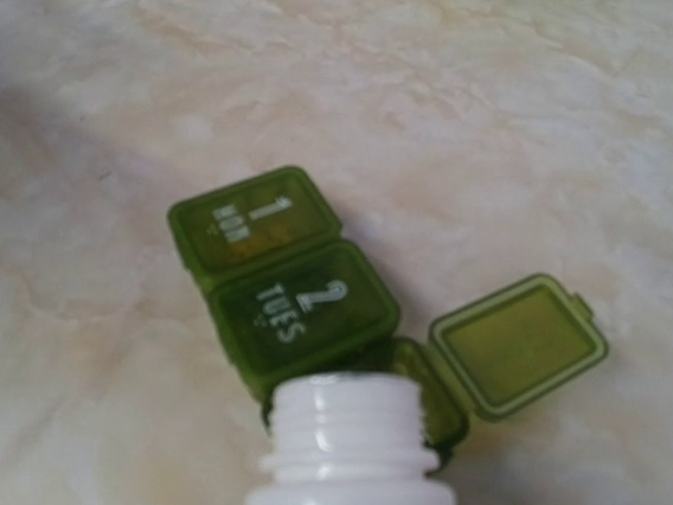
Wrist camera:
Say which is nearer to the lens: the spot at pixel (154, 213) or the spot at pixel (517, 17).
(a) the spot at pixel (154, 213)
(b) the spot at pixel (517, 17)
a
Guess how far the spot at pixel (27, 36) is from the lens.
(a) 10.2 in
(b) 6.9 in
a
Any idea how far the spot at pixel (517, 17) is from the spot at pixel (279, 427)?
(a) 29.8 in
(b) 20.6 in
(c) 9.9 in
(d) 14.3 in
c
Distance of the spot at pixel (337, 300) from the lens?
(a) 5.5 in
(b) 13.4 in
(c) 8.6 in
a
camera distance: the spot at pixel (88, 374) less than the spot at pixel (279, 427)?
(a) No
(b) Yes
a
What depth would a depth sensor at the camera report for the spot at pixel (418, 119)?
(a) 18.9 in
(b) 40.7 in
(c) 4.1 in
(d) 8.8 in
d
